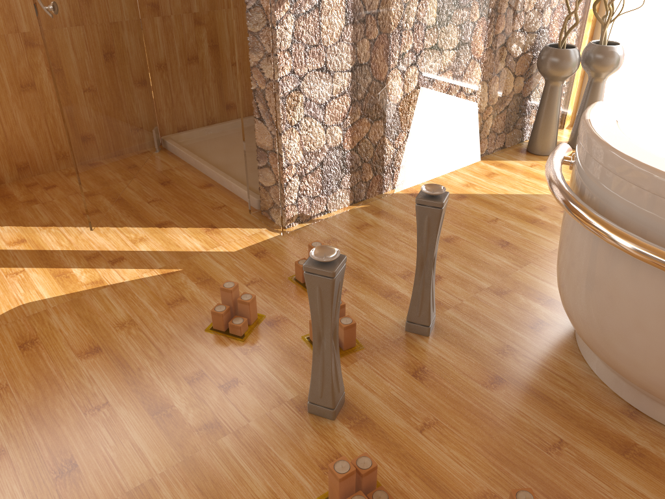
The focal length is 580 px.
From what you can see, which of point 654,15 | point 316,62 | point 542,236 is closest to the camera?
point 316,62

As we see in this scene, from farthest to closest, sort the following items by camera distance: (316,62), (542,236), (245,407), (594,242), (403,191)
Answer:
1. (403,191)
2. (542,236)
3. (316,62)
4. (245,407)
5. (594,242)

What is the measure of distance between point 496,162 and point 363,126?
0.94 m

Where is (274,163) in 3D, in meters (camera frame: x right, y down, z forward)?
(-0.22, -0.33, 2.18)

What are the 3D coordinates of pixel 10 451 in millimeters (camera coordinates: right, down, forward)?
(-786, 493, 1404)

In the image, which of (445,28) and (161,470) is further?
(445,28)

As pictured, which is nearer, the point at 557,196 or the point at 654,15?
the point at 557,196

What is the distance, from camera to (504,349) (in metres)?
1.72

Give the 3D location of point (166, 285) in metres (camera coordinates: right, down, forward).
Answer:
(-0.58, 0.13, 2.01)

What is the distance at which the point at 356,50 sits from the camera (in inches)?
85.4

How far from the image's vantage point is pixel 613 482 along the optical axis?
4.35ft

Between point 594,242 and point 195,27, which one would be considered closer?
point 594,242

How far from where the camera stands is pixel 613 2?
2785 mm

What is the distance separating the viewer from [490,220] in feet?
7.93

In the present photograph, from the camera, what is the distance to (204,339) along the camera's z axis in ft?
5.79

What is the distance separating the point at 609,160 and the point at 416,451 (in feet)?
2.63

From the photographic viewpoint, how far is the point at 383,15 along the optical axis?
2.18m

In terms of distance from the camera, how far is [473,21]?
2.52 meters

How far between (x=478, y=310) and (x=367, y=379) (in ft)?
1.62

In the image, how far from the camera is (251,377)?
162 cm

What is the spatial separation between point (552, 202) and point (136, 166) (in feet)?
6.38

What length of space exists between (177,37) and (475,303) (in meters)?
2.10

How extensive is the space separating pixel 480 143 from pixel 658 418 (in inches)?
68.4
